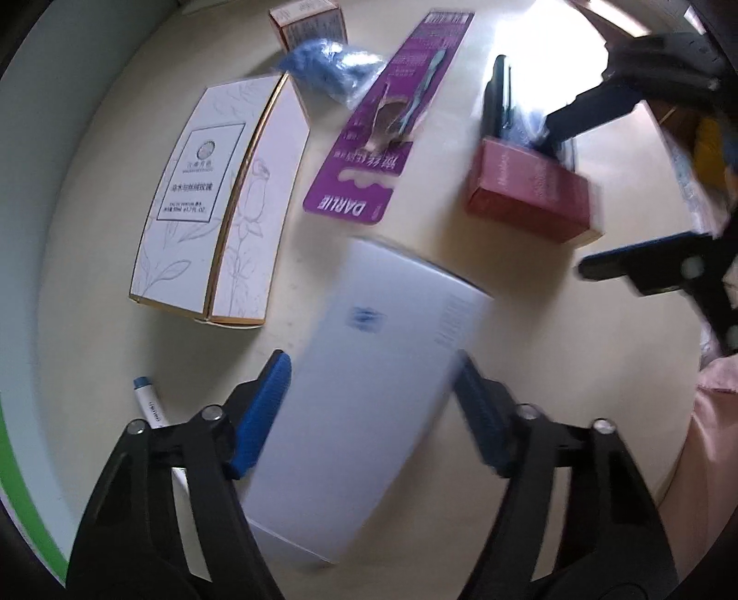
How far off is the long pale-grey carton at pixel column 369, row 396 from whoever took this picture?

6.3 centimeters

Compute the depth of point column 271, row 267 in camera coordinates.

12.4 centimeters

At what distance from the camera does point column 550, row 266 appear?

12.1 centimeters

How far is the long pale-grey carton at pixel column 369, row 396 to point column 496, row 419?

4.0 centimeters

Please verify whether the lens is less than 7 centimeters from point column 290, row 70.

no

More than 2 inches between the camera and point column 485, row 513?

yes

